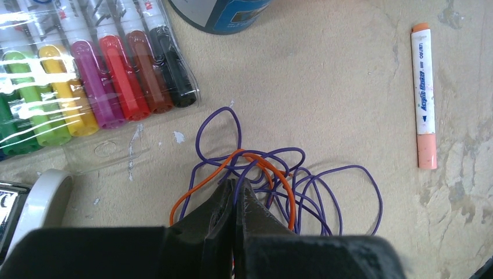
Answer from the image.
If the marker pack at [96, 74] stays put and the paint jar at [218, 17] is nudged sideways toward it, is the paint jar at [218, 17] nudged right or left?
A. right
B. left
B
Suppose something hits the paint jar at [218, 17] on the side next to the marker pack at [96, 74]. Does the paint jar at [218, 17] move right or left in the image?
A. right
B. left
A
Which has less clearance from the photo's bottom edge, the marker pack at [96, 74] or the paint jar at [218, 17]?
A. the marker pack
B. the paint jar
A
